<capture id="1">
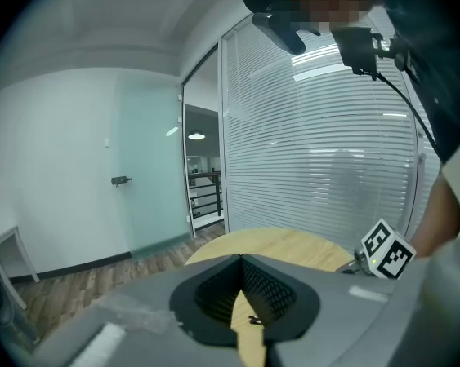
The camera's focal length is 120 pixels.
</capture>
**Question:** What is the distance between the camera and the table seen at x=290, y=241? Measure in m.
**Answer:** 0.458 m

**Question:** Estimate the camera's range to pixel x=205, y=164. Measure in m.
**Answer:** 2.128 m

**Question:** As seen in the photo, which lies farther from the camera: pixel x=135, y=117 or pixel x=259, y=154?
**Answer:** pixel x=135, y=117

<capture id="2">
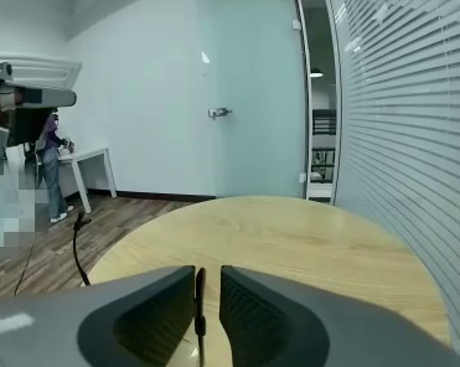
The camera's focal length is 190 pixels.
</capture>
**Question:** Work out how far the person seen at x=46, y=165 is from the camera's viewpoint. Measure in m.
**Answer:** 1.618 m

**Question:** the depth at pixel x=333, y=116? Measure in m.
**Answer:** 1.706 m

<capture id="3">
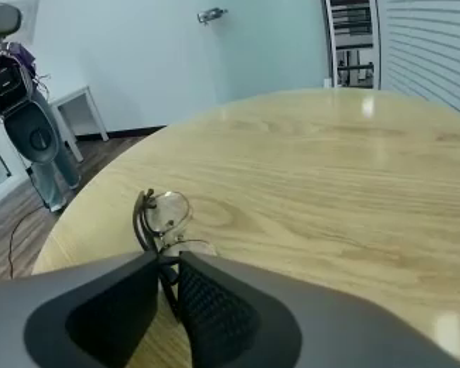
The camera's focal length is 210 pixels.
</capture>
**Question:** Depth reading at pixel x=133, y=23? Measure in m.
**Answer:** 1.376 m

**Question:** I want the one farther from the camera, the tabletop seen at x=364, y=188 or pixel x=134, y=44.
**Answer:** pixel x=134, y=44

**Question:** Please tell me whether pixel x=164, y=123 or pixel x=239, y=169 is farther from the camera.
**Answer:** pixel x=164, y=123

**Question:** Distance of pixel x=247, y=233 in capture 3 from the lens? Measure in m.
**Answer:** 0.171 m

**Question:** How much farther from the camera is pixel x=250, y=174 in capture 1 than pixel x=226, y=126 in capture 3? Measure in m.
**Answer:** 0.448 m

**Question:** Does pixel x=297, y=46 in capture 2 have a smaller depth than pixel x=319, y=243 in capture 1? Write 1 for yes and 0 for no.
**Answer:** 0

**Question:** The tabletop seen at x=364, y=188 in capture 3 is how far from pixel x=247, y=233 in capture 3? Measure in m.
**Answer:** 0.114 m

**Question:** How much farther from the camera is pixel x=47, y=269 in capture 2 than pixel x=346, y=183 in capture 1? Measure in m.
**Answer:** 0.611 m

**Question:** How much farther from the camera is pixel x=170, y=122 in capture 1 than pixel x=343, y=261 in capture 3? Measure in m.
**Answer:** 1.274 m

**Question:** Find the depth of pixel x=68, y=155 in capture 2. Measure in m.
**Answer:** 1.824 m

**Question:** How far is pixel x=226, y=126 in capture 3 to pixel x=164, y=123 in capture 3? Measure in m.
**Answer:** 1.867 m

